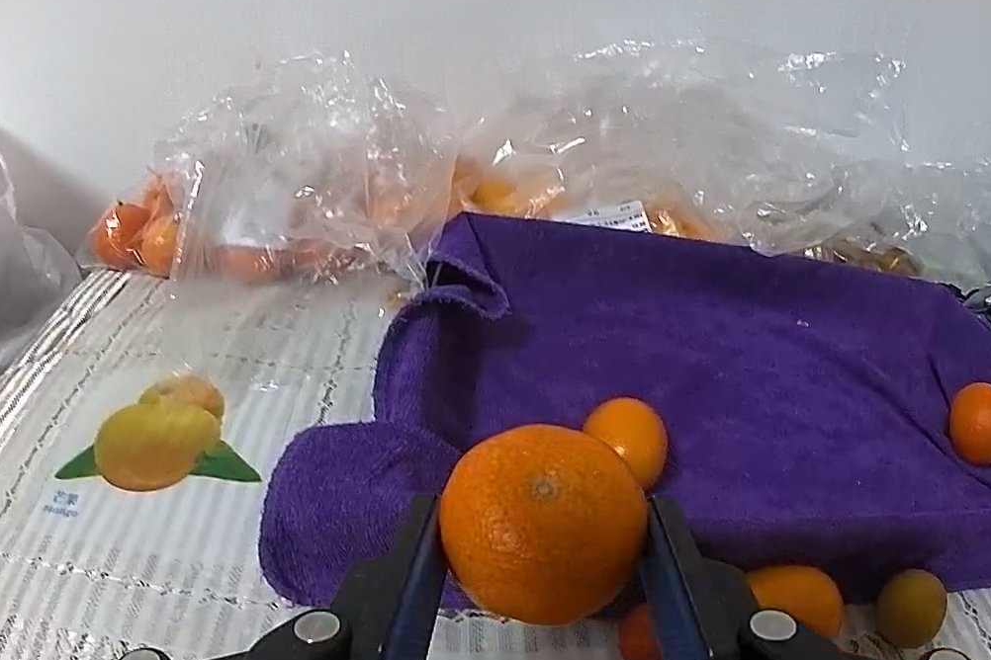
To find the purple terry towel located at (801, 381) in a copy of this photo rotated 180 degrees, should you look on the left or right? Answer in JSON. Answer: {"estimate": "left"}
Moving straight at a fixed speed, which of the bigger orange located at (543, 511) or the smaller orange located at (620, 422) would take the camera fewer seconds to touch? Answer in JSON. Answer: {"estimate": "the bigger orange"}
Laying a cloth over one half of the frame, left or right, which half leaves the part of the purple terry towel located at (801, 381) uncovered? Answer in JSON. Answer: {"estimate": "left"}
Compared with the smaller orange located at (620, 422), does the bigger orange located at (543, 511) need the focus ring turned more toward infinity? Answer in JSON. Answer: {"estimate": "no"}
